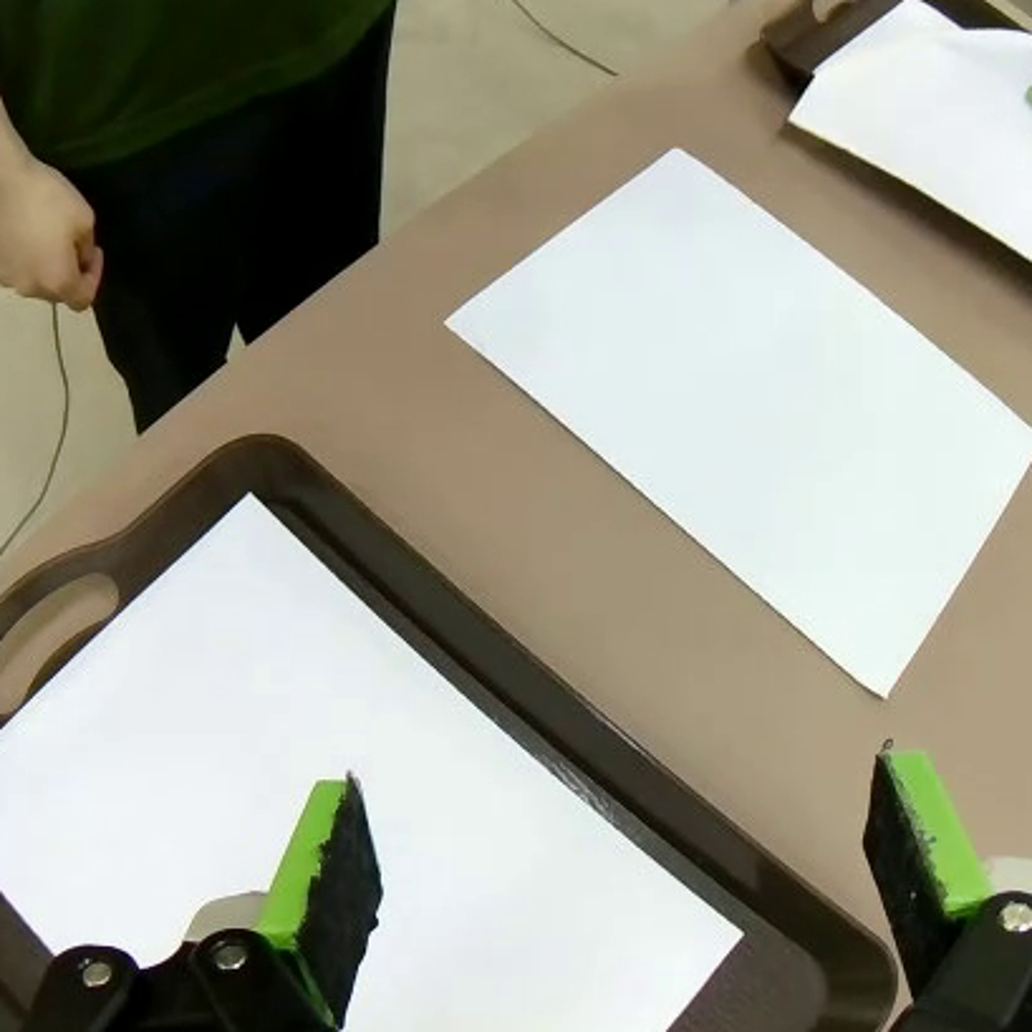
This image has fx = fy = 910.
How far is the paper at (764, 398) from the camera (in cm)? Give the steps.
Real size ≈ 29.5 cm
Opposite edges: (568, 229), (965, 572)
Size in the image = √((965 − 568)² + (572 − 229)²) = 525 px
Depth = focal length × real size / size in the image = 910 × 29.5 / 525 = 51.1 cm
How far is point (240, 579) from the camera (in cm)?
38.8
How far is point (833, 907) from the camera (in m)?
0.365
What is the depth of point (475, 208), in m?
0.507
